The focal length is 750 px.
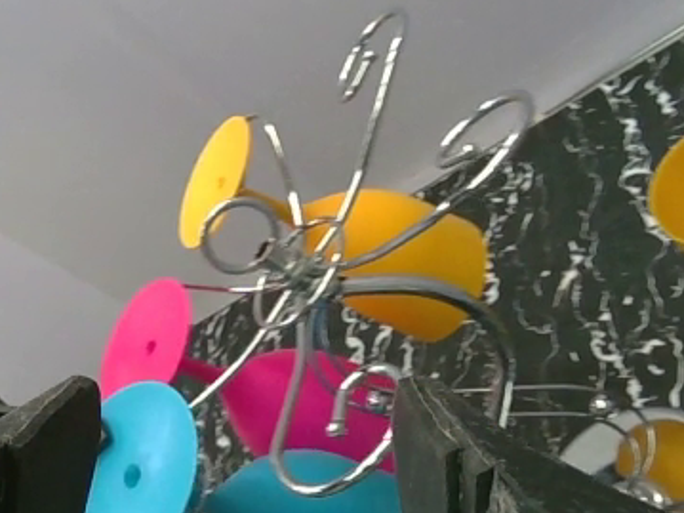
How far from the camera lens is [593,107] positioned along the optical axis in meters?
0.744

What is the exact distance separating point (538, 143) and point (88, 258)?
642mm

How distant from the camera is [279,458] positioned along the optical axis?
0.249 metres

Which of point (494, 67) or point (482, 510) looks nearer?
point (482, 510)

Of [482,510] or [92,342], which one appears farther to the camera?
[92,342]

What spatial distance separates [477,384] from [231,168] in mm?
354

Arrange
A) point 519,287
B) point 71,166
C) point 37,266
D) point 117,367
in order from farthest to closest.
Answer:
point 37,266
point 71,166
point 519,287
point 117,367

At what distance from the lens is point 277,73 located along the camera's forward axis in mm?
817

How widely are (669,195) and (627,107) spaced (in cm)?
31.8

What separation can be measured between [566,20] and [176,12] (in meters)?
0.385

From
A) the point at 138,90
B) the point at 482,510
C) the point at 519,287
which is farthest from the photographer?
the point at 138,90

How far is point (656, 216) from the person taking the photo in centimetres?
40.8

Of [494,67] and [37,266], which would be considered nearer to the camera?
[494,67]

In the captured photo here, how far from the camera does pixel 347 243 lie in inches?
16.53

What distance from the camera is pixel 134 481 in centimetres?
27.1

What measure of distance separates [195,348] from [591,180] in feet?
2.025

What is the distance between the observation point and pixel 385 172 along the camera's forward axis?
2.967ft

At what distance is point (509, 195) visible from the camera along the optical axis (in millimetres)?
764

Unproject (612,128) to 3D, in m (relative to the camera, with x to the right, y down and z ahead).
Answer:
(0.245, -0.115, 0.709)

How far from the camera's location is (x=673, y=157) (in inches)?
16.58

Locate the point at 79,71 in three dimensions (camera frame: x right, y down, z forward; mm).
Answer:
(-295, -206, 831)

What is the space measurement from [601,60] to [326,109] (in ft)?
0.929

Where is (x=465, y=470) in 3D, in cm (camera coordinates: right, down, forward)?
(1.6, 2.8, 9.7)
